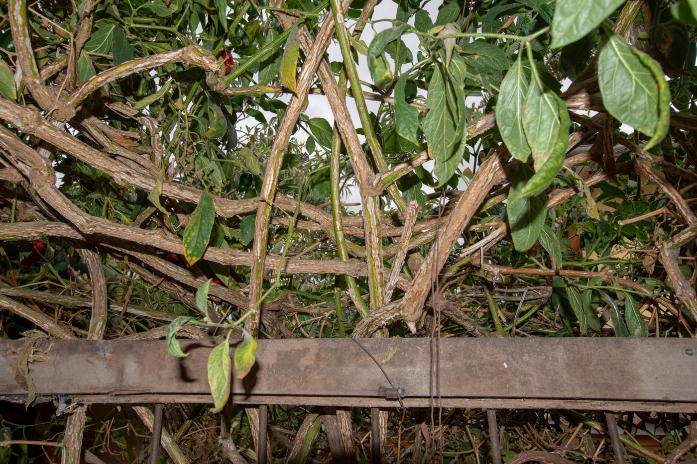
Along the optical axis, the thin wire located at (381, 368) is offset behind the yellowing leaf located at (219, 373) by twenty-two centimetres.
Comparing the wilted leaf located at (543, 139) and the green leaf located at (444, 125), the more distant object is the green leaf.
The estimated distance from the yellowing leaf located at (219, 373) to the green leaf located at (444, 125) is thirty-seven centimetres.
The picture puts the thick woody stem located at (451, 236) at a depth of sixty-eight centimetres.
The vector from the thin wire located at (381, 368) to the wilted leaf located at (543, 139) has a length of forty-two centimetres.
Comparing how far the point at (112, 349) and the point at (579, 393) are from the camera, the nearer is the point at (579, 393).
